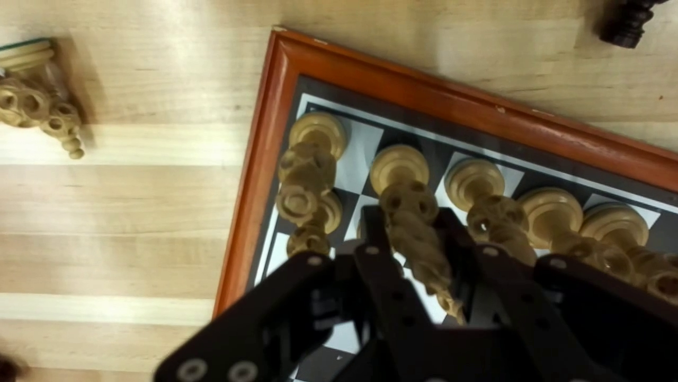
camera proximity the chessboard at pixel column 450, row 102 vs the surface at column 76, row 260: The chessboard at pixel column 450, row 102
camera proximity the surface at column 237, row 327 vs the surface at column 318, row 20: The surface at column 237, row 327
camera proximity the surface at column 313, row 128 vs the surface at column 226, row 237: The surface at column 313, row 128
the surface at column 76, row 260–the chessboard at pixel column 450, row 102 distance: 27.1 cm
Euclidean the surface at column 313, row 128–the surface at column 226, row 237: 11.2 cm
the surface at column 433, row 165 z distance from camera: 20.6 cm
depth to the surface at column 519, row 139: 20.0 cm
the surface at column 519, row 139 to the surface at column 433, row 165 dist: 4.6 cm
